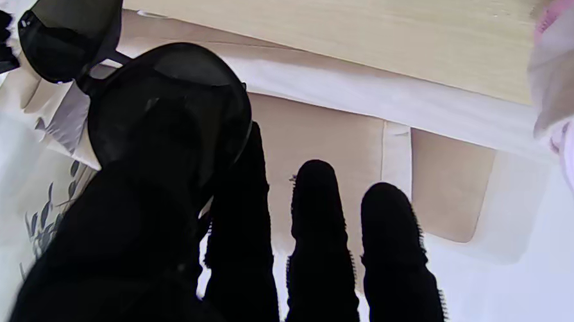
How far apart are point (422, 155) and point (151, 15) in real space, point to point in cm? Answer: about 58.2 centimetres
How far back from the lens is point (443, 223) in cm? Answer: about 42.8 centimetres
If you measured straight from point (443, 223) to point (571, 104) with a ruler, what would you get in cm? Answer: about 31.9 centimetres
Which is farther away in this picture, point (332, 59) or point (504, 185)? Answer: point (332, 59)
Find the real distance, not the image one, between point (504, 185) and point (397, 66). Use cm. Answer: about 17.9 centimetres
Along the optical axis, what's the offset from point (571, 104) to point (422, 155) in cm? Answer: about 31.4 centimetres
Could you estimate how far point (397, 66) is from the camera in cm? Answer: about 44.8 centimetres
